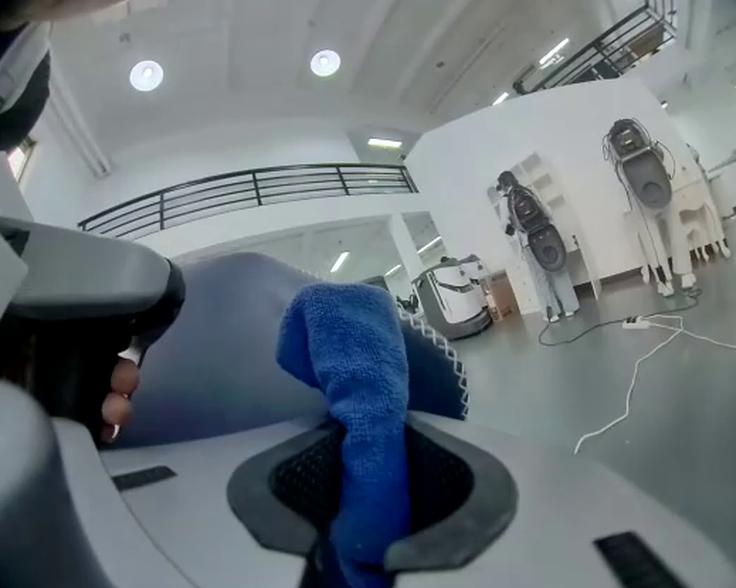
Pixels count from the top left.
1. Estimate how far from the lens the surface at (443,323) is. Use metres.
2.84 m.
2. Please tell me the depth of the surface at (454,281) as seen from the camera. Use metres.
2.72 m.
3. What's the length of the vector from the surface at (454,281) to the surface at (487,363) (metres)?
1.33 m.
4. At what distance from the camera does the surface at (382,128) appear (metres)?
4.70 m.
